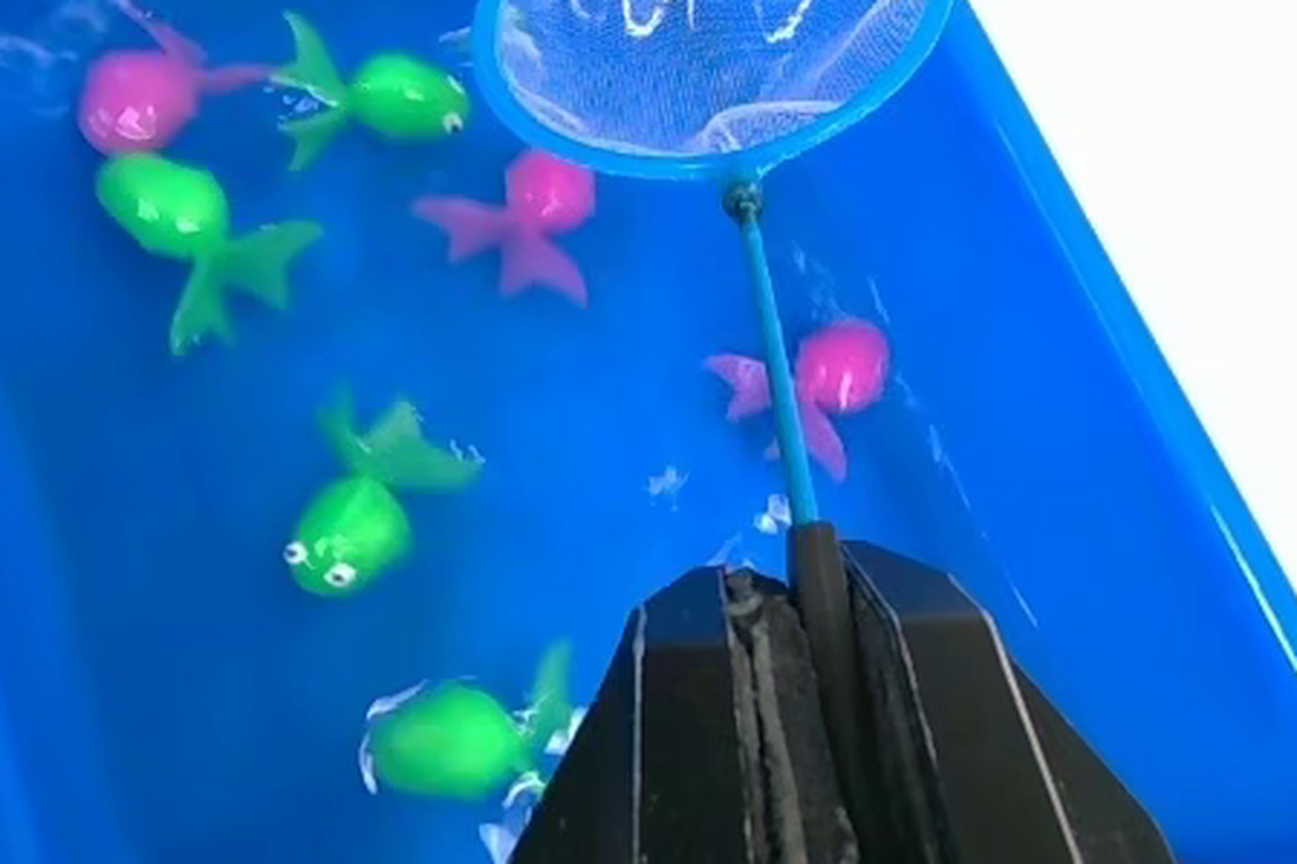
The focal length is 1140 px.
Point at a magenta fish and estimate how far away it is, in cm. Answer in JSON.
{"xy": [547, 192], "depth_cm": 23.3}
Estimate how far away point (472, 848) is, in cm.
18.3
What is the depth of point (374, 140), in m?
0.23
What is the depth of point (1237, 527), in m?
0.19
